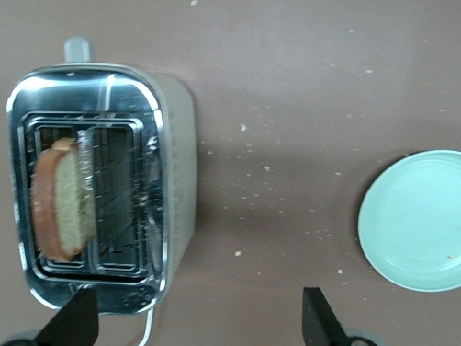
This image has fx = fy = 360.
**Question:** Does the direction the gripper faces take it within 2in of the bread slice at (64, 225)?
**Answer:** No

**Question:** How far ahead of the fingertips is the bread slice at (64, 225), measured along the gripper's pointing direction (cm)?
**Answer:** Roughly 14.4cm

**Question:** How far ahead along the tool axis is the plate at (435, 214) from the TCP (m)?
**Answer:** Roughly 0.321m

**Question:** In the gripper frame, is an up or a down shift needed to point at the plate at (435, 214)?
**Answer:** Down

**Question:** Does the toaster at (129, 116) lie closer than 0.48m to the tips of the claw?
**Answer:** Yes

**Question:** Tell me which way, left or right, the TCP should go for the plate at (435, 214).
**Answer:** Right

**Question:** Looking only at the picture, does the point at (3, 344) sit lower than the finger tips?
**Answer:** Yes

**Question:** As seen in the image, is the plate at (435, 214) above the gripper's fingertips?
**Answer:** Yes

